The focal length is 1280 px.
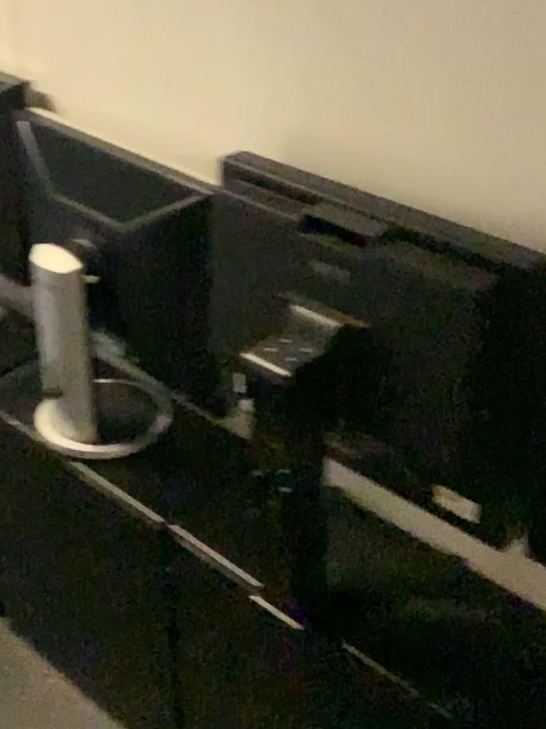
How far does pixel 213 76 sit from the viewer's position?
5.29 ft

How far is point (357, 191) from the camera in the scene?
149 centimetres

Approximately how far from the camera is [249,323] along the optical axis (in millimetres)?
1533

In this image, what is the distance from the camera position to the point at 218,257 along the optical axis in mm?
1568

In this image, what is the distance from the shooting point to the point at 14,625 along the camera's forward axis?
7.26ft

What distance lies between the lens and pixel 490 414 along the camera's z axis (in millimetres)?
1391

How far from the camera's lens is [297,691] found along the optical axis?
5.50 ft

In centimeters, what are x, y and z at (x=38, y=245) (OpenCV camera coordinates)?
(-33, -17, 178)

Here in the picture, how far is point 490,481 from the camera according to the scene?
1432 mm

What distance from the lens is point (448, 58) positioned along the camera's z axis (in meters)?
1.34

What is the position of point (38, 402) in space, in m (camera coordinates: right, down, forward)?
(-0.35, 0.06, 1.91)
